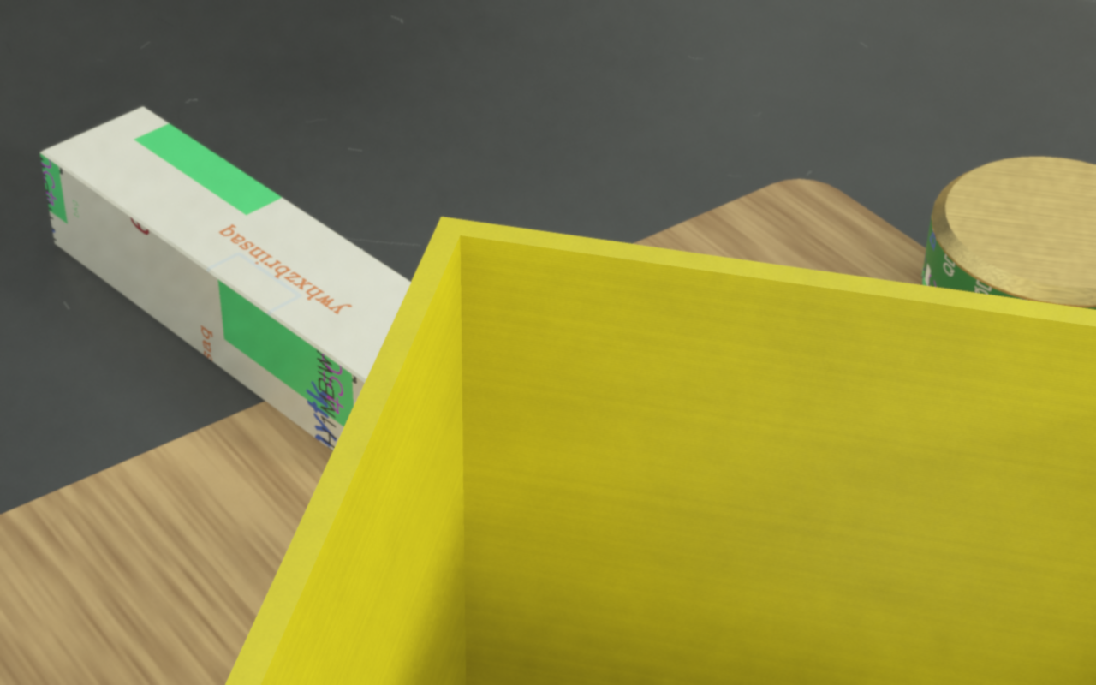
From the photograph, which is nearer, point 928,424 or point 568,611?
point 928,424

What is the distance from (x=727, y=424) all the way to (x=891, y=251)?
0.952 ft

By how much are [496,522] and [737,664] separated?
71 mm

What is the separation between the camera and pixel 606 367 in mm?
462

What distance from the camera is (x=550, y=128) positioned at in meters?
0.799

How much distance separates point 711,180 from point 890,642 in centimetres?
30.8

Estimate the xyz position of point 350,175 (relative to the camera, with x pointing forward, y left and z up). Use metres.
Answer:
(0.771, 0.074, 0.063)

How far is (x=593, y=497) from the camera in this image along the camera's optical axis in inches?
19.19

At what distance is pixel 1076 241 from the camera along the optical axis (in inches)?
26.93

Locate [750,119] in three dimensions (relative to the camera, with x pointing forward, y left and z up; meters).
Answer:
(0.806, -0.079, 0.087)

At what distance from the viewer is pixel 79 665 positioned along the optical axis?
1.889ft

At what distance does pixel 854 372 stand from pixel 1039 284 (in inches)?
9.36

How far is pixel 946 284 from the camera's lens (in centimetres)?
69.0

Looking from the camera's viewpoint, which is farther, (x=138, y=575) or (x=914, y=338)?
(x=138, y=575)

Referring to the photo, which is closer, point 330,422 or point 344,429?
point 344,429

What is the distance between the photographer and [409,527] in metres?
0.442

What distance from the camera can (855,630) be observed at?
0.495 meters
